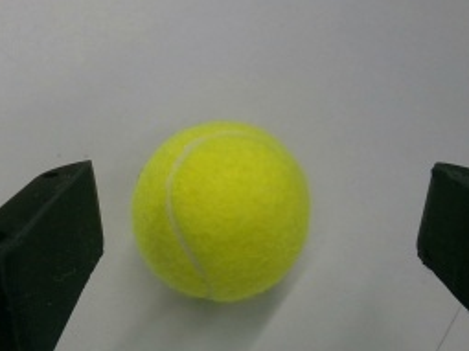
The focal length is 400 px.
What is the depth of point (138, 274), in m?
0.169
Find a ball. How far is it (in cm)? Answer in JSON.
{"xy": [221, 212], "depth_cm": 12.1}
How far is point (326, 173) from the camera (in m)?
0.208
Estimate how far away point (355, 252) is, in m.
0.191
